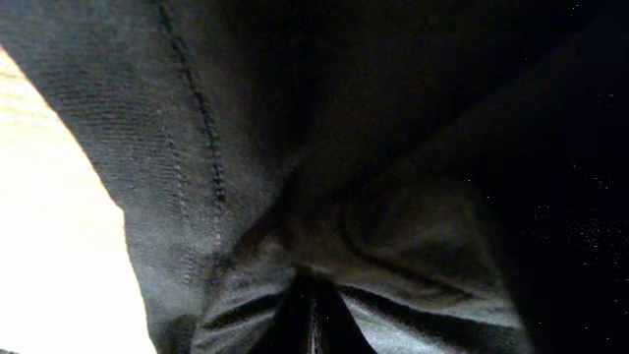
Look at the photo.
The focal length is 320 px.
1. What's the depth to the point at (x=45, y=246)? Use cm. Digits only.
12.0
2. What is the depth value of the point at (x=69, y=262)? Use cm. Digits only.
12.7
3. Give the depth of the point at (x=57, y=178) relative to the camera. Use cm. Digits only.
8.8
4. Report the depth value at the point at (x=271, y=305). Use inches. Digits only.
4.4
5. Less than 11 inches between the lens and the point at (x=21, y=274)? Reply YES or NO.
YES
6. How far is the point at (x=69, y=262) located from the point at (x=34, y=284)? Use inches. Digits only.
2.0
